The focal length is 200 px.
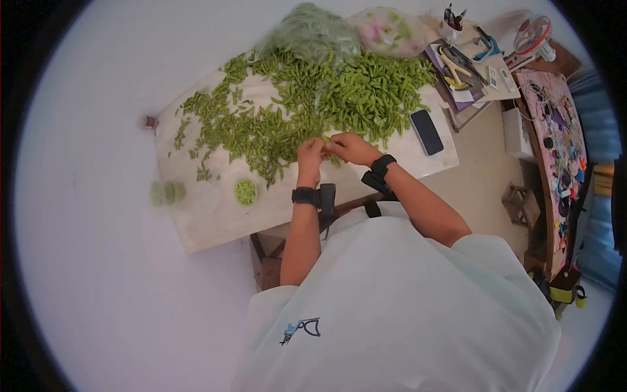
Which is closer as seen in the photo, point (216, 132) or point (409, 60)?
point (409, 60)

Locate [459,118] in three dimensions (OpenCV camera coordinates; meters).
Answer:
(1.091, -0.689, 1.213)

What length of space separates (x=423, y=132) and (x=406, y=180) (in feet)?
1.110

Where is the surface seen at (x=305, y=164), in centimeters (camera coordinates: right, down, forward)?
(-3.8, -9.2, 44.7)

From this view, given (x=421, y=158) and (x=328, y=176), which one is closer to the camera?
(x=421, y=158)

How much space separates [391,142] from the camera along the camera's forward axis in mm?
615

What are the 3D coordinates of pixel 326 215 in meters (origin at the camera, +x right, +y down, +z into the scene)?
(0.009, 0.022, 0.449)

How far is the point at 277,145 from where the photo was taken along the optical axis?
2.094 feet

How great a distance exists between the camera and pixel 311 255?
39.9cm

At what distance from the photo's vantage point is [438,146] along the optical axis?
0.583 m

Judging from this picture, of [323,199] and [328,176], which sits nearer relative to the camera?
[323,199]

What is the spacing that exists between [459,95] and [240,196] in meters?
0.912

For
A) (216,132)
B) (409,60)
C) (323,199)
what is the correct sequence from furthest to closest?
(216,132), (409,60), (323,199)

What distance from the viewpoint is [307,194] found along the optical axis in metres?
0.437

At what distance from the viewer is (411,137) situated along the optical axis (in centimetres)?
60.2

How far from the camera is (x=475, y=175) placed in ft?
4.240

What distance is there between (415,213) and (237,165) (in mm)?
597

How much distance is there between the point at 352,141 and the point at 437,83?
1.699 feet

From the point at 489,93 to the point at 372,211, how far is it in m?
0.800

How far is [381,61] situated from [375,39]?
0.495 feet

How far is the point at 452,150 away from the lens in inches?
23.27

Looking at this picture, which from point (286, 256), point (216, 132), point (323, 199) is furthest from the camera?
point (216, 132)

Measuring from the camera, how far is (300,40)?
0.494 meters
